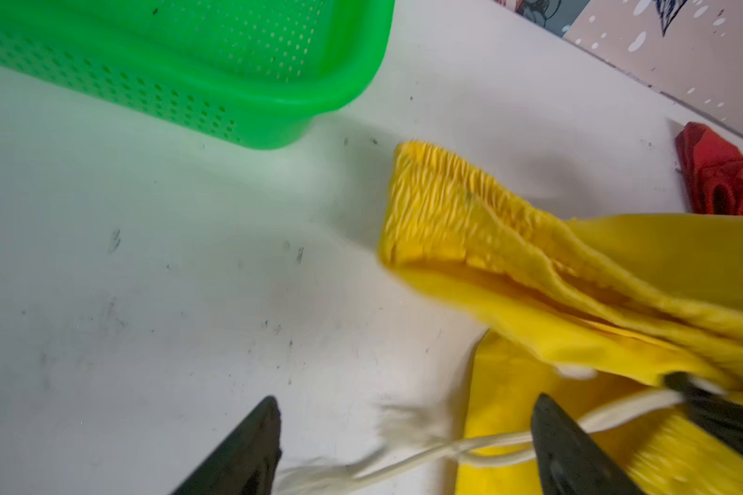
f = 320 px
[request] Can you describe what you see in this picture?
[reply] A yellow fabric item with a gathered edge and a pale cord lies on a scuffed white surface, with a green plastic basket at the top left, a bit of red fabric at the right, and dark gripper fingers at the bottom.
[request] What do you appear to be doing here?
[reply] I seem to be handling a yellow fabric item with a pale cord, perhaps to pull its drawstring.
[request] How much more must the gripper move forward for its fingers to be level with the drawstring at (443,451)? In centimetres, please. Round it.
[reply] 6 cm
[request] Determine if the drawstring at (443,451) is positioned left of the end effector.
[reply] no
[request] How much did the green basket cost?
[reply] I can't tell from the photo.
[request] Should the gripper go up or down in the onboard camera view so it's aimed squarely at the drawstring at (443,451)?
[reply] down
